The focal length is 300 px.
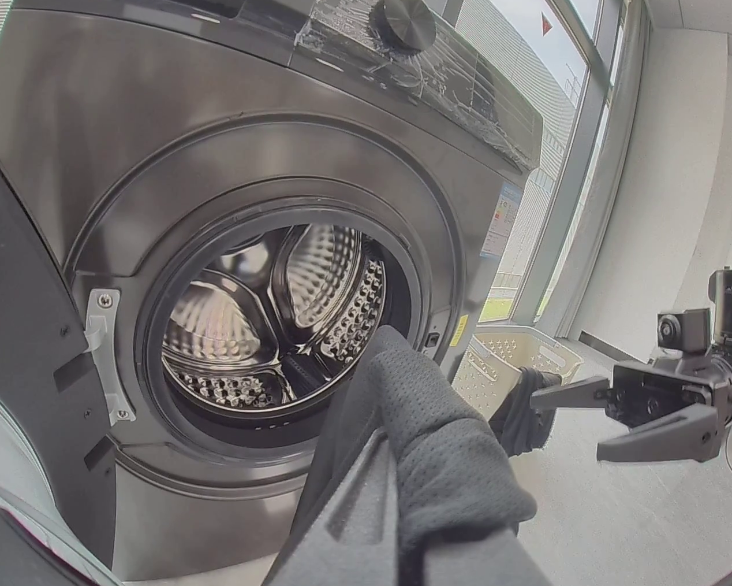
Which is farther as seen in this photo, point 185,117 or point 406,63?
point 406,63

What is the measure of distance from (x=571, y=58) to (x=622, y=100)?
655 mm

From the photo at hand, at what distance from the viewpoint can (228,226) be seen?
0.22m

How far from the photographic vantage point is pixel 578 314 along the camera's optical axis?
1.97 metres

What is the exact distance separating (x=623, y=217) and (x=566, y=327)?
3.083 feet

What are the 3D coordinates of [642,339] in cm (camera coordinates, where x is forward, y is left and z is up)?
(166.7, -201.9, -38.8)

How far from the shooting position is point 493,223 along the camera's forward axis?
38.9cm

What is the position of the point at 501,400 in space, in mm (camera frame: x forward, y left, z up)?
(676, -329, -271)

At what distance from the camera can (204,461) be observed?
0.978 ft

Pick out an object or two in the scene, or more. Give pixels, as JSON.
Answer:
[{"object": "cloth", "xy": [438, 451]}]

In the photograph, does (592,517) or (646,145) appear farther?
(646,145)

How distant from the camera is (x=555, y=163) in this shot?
1545mm

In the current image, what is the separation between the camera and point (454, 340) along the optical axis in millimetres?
453

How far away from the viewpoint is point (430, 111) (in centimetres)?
25.4

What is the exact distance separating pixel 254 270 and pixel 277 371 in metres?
0.23

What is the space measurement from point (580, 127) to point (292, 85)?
2142 mm

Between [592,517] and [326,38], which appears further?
[592,517]

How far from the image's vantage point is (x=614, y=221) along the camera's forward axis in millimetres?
1733
